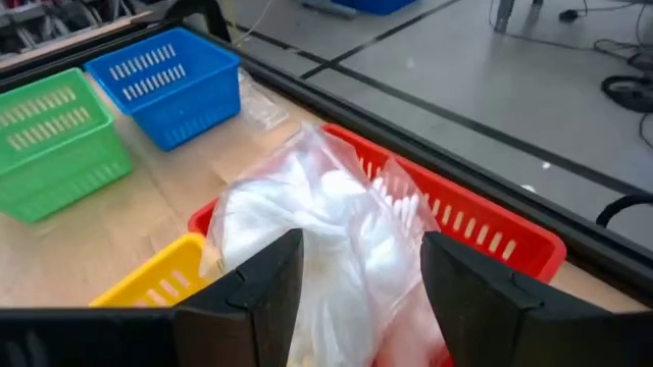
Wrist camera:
Going straight from the small red plastic basket @ x=480, y=229 to the surface at x=556, y=285 covers 0.2ft.
Relative to the camera, the small red plastic basket @ x=480, y=229 sits at a depth of 0.6ft.
Going straight from the surface at x=37, y=20 to the surface at x=463, y=62 covers 7.5ft.
The surface at x=393, y=99 and the surface at x=638, y=220 are 3.9ft apart.
The real-world distance between the surface at x=354, y=57 and the surface at x=458, y=33 is approximately 2.6ft.
